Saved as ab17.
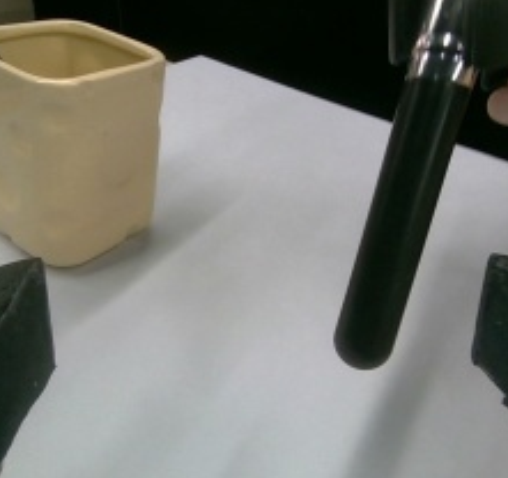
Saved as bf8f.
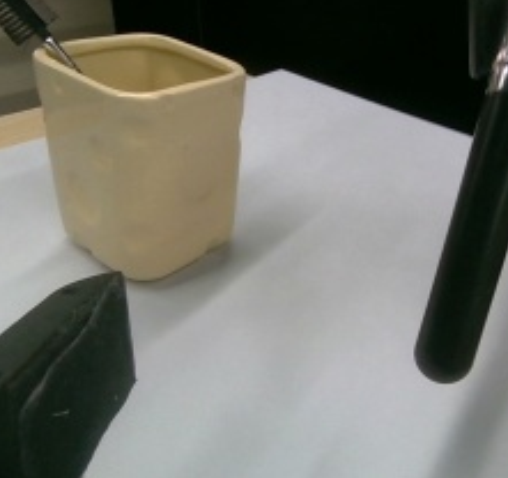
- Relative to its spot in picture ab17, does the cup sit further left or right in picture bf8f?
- Right
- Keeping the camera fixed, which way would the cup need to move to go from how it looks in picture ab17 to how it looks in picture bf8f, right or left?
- Right
